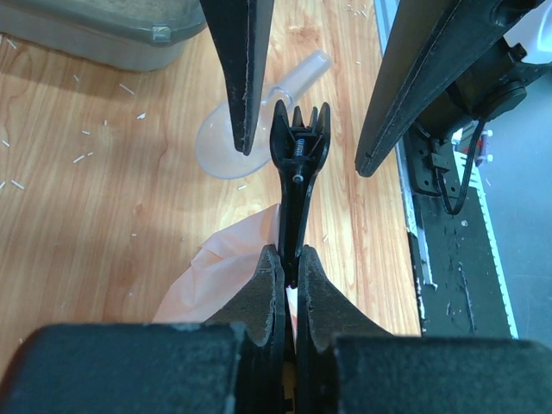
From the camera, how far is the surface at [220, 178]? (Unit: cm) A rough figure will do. 33 cm.
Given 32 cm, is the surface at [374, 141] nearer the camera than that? Yes.
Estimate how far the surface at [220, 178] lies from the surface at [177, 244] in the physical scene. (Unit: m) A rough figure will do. 0.07 m.
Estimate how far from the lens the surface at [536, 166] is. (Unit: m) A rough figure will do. 0.52 m.
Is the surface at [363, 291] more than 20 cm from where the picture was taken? Yes.
